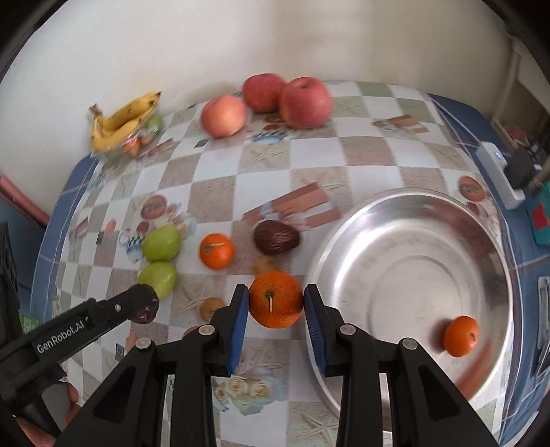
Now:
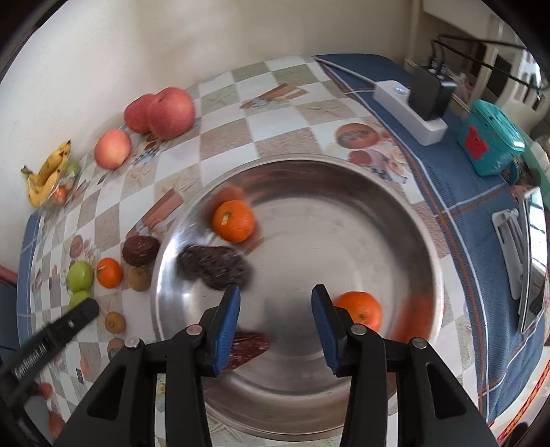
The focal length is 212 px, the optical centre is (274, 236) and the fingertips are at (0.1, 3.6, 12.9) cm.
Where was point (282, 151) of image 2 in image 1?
[422, 184]
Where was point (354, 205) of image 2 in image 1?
[467, 248]
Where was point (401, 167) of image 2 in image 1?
[495, 225]
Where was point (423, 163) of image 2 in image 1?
[507, 225]
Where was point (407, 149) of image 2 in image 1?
[499, 210]
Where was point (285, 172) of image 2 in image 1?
[431, 206]
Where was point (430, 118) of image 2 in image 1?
[516, 187]
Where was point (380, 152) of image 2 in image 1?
[484, 209]
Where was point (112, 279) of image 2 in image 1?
[224, 260]
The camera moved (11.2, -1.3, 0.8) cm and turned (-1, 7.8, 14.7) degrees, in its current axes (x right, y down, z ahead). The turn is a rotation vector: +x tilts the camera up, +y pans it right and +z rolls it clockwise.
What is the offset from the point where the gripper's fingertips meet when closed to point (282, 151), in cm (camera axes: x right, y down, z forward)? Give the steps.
Match in image 1: (422, 184)
Lens distortion: too large to triangulate
Estimated depth ~ 20.5 cm
Right of the camera ~ 0.9 cm
Down from the camera ~ -8.7 cm
From the fingertips = (right, down, depth) - fingertips = (0.9, -8.7, 20.5) - (0.1, 3.6, 12.9) = (0.8, -12.3, 7.6) cm
Between the fingers? no
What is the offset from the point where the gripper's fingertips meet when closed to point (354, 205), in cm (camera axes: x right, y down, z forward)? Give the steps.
Match in image 1: (467, 248)
Lens distortion: too large to triangulate
Estimated depth ~ 17.1 cm
Right of the camera ~ 6.9 cm
Down from the camera ~ -2.7 cm
From the fingertips = (right, down, depth) - fingertips = (6.9, -2.7, 17.1) - (0.1, 3.6, 12.9) = (6.8, -6.3, 4.2) cm
Between the fingers? no
